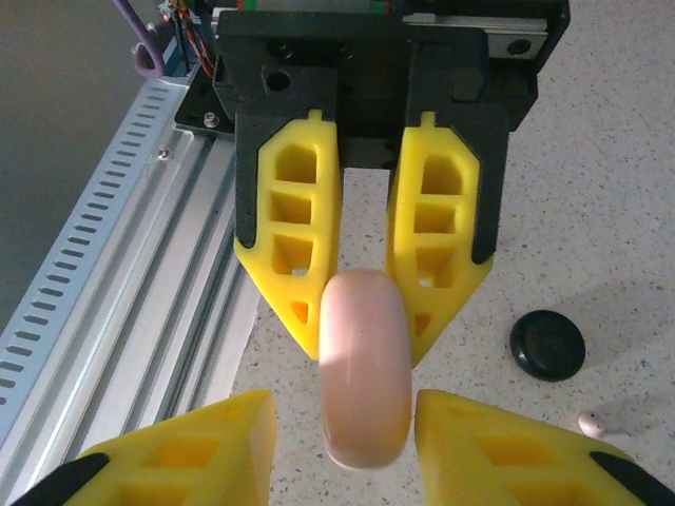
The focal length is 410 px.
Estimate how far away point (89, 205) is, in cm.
33.8
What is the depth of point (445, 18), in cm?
10.8
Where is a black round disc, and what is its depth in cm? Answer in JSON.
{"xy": [547, 346], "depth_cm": 27.5}
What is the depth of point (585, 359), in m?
0.29
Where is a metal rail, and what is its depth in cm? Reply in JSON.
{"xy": [128, 265], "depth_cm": 31.6}
